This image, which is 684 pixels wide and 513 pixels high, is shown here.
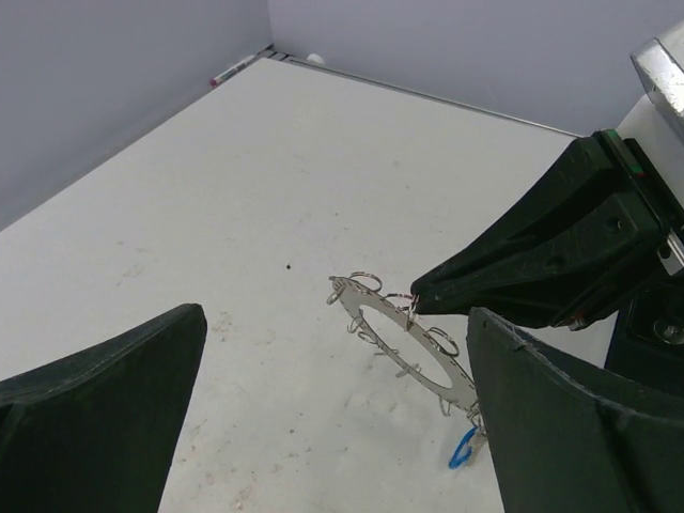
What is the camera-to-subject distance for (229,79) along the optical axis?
852 millimetres

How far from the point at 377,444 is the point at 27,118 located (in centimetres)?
61.5

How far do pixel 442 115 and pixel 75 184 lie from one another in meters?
0.561

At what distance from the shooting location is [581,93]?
2.297ft

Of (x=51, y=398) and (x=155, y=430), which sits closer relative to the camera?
(x=51, y=398)

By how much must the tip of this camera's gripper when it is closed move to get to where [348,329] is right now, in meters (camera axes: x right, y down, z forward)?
(0.010, 0.054, 0.313)

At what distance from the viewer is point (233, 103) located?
0.796m

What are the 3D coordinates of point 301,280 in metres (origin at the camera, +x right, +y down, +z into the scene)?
(-0.045, 0.027, 0.523)

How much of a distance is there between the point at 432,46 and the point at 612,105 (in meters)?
0.303

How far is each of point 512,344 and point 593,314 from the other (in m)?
0.176

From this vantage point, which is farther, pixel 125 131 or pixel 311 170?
pixel 125 131

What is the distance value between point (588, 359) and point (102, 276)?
533 millimetres

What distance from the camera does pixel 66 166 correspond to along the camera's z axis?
697 mm

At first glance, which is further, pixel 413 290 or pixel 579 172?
pixel 413 290

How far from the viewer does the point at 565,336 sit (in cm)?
46.0

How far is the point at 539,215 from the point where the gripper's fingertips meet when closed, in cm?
13.6

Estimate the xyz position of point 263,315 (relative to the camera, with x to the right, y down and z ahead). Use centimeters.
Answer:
(-8.3, 6.3, 49.1)

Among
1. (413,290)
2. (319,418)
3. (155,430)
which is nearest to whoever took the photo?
(155,430)

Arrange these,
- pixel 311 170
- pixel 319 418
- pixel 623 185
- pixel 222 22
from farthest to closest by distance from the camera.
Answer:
pixel 222 22, pixel 311 170, pixel 319 418, pixel 623 185

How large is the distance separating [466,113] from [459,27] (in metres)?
0.140

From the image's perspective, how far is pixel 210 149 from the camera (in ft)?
2.317

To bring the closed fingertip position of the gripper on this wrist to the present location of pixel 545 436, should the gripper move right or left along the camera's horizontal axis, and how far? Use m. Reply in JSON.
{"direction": "right", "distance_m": 0.042}

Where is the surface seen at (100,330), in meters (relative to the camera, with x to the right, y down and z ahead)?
(-0.254, 0.078, 0.488)

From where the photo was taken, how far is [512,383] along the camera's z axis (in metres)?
0.105

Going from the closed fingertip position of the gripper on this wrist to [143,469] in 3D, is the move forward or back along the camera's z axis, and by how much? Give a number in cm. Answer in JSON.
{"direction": "back", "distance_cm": 4.3}

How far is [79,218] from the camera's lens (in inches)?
23.99

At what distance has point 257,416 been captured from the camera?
16.41 inches
